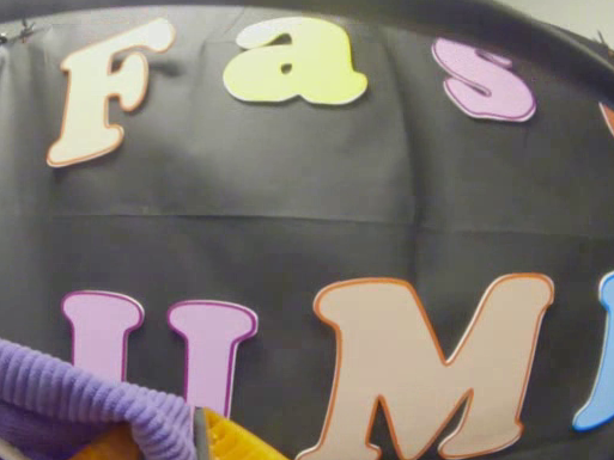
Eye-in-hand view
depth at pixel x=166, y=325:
46 cm
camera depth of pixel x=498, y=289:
45 cm
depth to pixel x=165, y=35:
65 cm
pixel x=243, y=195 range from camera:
51 cm
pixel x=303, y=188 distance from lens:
52 cm
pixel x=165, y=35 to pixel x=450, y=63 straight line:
56 cm
